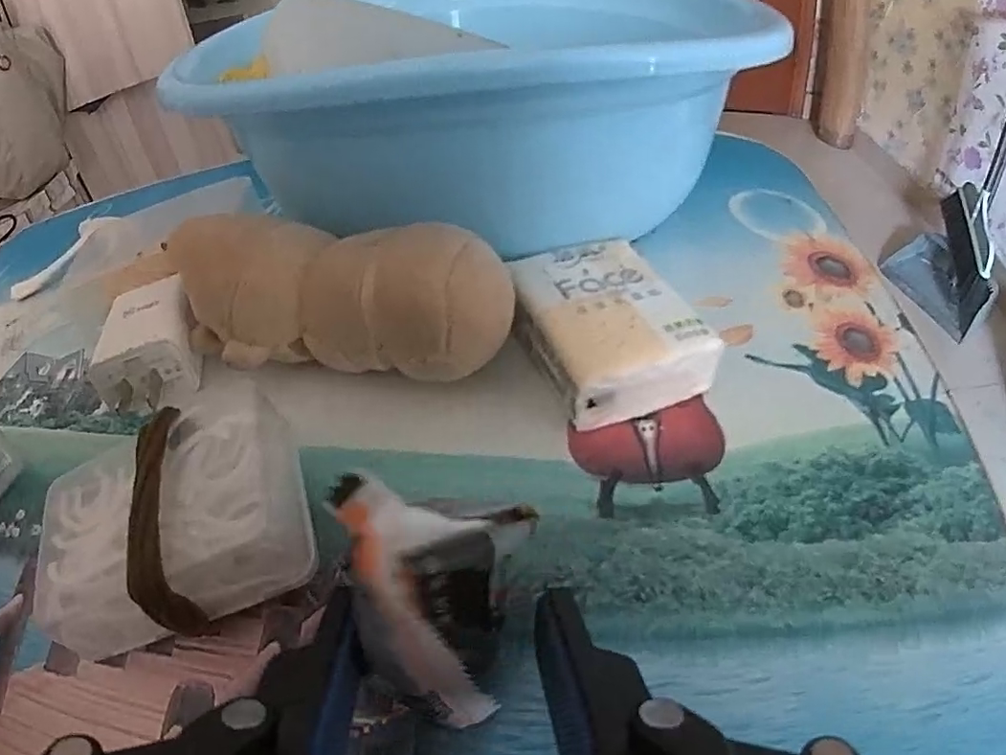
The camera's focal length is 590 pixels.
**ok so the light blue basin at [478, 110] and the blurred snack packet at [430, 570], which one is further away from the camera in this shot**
the light blue basin

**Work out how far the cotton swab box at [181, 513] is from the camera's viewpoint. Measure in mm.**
about 122 millimetres

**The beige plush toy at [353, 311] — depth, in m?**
about 0.150 metres

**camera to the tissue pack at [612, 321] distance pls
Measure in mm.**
about 153 millimetres

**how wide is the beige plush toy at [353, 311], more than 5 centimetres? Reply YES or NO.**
NO

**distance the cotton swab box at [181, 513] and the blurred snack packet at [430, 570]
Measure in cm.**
about 6.0 centimetres

